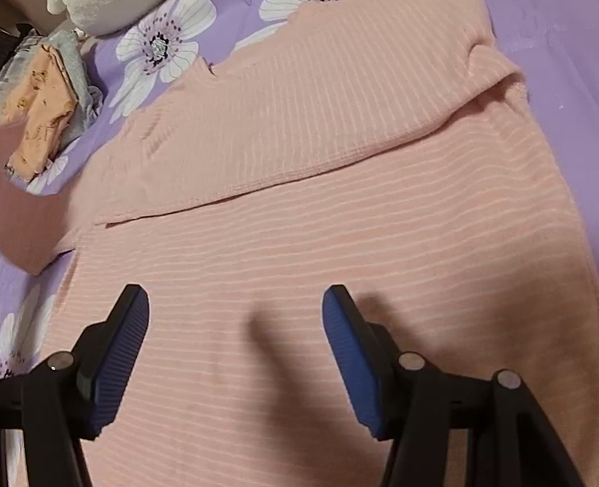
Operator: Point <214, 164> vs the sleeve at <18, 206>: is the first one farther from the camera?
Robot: no
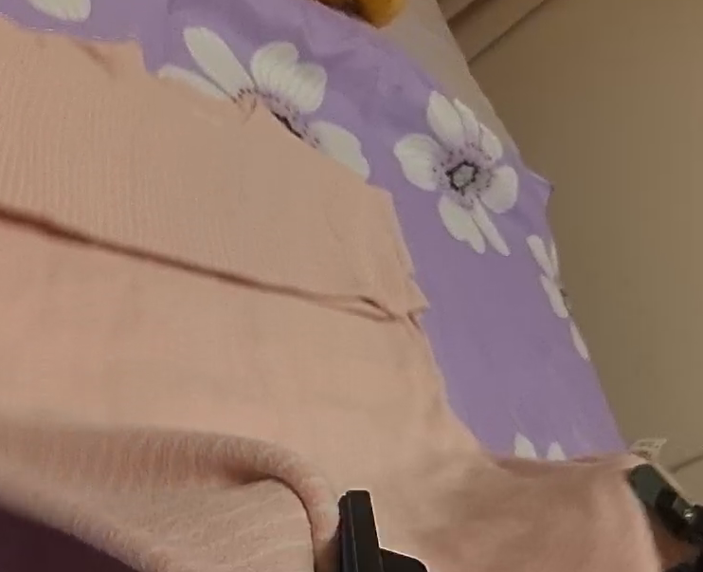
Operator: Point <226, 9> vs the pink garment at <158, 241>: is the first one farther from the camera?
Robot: yes
